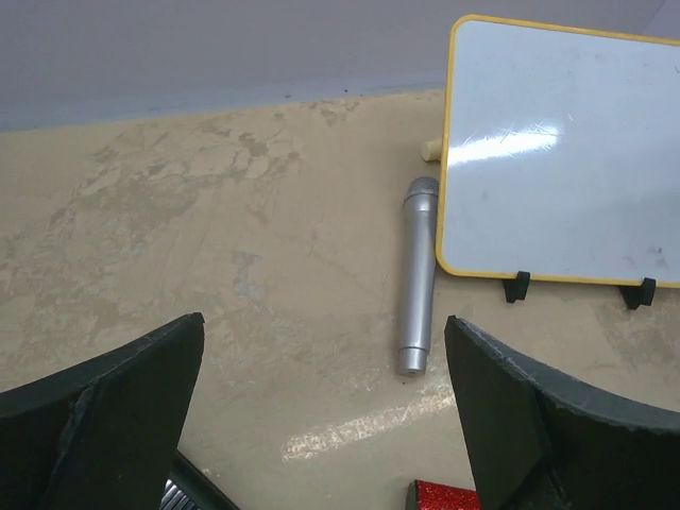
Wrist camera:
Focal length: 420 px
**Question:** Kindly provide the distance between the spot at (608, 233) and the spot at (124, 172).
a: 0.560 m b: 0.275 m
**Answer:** a

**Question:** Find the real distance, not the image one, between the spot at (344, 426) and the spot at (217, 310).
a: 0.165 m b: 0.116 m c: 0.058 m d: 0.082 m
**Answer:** a

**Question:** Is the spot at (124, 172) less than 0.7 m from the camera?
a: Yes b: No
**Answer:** a

